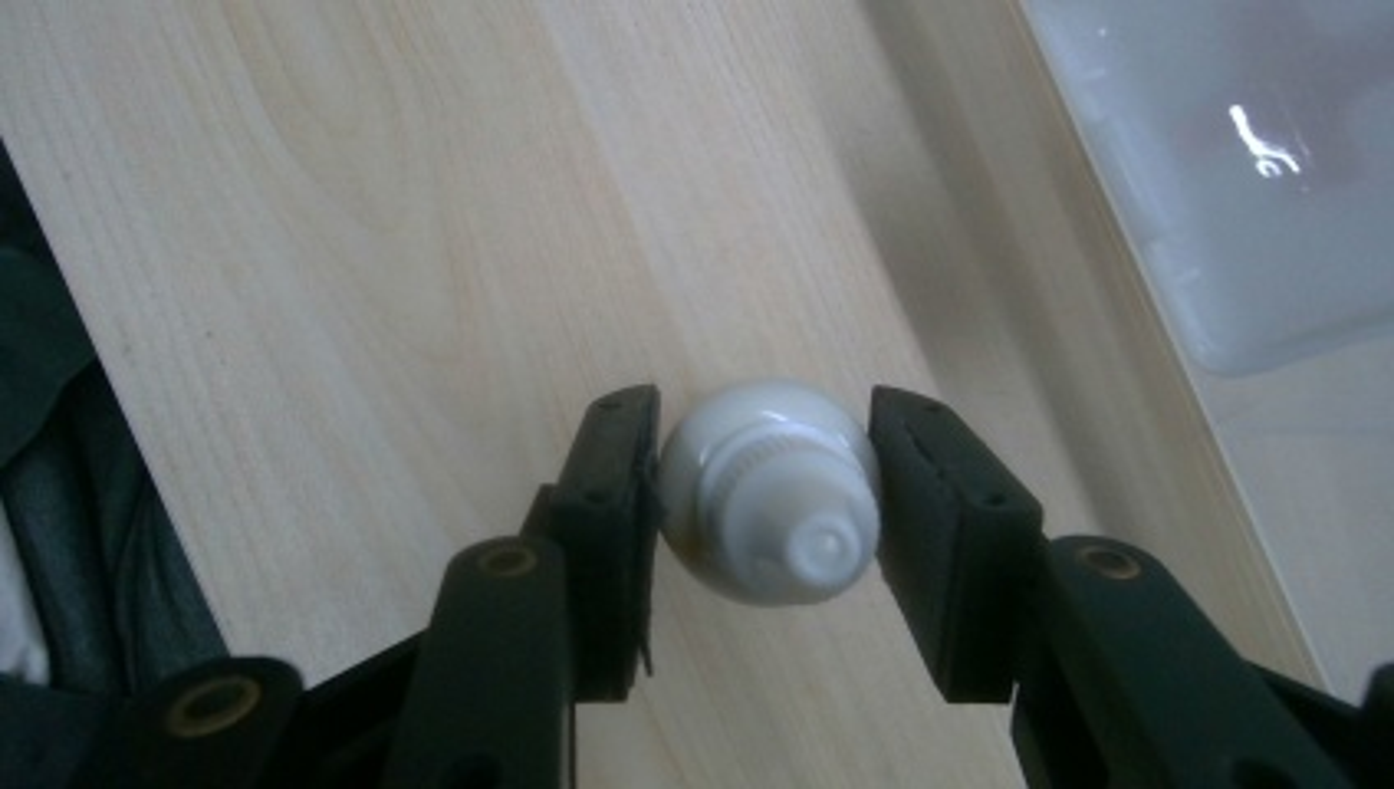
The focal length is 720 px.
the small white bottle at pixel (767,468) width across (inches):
1.1
